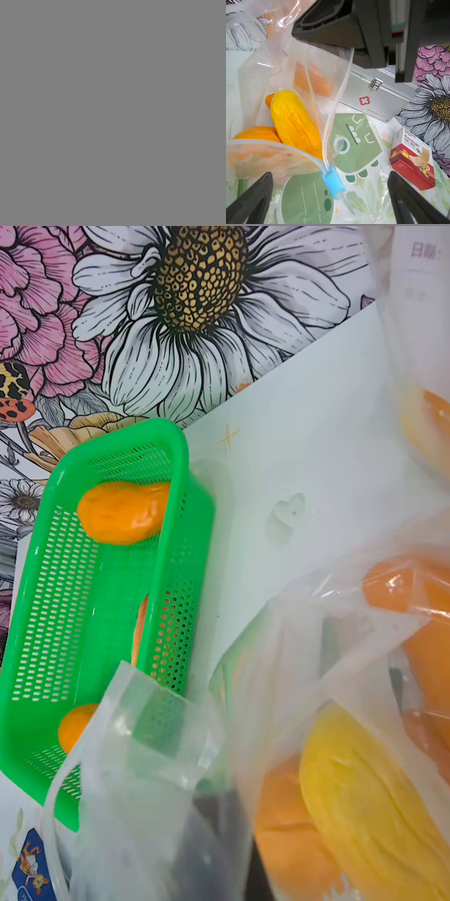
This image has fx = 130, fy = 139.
Input: Tell me the gap between the fingertips and the yellow mango seen at [296, 124]. Give it in cm. Just the number.
Output: 10.0
